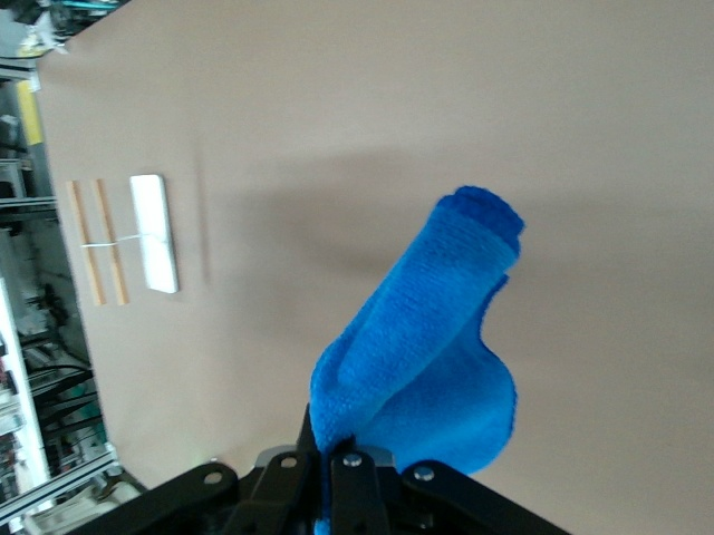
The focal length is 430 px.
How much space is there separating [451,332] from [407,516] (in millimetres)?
57

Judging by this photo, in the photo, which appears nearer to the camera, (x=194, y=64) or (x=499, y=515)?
(x=499, y=515)

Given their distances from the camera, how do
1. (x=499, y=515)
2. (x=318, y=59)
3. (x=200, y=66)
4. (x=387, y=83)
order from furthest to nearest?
(x=200, y=66), (x=318, y=59), (x=387, y=83), (x=499, y=515)

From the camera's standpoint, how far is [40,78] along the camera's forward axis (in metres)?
1.127

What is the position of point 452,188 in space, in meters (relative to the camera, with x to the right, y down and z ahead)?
(0.099, -0.086, 0.463)

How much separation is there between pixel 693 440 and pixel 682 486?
0.047 m

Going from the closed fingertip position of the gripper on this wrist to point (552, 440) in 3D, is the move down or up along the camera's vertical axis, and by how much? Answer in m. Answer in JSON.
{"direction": "down", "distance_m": 0.119}

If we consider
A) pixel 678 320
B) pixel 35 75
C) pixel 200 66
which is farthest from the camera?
pixel 35 75

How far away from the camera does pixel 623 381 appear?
394 millimetres

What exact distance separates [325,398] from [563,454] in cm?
40.2

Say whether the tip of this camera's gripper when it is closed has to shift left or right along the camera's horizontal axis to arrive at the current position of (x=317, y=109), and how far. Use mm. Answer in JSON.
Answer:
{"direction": "left", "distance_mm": 44}

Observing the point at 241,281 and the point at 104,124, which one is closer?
the point at 241,281

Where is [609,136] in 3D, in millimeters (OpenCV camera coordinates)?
(212, -113, 364)

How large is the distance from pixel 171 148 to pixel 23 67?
67.3 centimetres

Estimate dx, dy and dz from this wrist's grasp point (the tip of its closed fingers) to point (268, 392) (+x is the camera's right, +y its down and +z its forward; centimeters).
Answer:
(-14.8, 15.5, 58.4)

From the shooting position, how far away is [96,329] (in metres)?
1.216

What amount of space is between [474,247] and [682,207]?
29.8 cm

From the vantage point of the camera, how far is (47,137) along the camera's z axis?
1.180m

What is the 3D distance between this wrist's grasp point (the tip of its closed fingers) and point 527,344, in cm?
33.6

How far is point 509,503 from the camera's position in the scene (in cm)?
9.8

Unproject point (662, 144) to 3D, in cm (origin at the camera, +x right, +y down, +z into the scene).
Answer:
(24.3, -10.0, 34.3)

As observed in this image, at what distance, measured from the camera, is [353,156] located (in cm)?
53.7

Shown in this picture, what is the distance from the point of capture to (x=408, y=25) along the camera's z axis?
0.457 meters

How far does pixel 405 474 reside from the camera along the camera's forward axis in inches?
4.35

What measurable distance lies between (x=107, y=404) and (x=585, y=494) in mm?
1315

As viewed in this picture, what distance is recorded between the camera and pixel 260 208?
2.192 feet

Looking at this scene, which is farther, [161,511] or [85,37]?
[85,37]
